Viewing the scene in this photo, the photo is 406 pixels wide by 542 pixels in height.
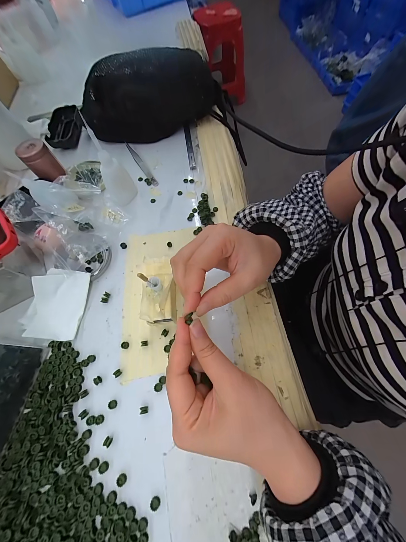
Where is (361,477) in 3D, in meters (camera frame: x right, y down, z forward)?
(0.107, 0.140, 0.138)

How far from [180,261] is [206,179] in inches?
8.81

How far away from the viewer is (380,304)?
203mm

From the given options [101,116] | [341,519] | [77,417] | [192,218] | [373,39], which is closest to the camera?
[341,519]

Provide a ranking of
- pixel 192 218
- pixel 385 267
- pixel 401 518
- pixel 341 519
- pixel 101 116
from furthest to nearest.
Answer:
pixel 401 518
pixel 101 116
pixel 192 218
pixel 385 267
pixel 341 519

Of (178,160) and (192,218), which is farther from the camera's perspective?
(178,160)

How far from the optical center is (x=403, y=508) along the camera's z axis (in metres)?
0.726

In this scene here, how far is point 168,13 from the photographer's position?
0.741 metres

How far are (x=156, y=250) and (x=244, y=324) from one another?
16.3cm

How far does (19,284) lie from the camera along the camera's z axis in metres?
0.261

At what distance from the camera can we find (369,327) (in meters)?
0.214

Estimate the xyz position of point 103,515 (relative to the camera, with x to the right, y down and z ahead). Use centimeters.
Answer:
(-9.3, 22.7, 19.0)

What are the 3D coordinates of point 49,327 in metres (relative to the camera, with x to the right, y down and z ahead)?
(-0.196, 0.072, 0.260)

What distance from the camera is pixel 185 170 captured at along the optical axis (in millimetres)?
362

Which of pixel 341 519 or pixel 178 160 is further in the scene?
pixel 178 160

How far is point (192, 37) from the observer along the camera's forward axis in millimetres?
589

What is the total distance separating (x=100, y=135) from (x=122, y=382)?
1.420 ft

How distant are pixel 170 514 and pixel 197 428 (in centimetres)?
13.1

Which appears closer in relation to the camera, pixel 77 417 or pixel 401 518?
pixel 77 417

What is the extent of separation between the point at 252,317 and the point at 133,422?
177 millimetres

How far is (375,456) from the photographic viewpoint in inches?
32.67

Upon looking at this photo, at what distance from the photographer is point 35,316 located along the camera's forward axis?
0.864 ft

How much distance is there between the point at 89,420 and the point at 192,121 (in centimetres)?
50.7
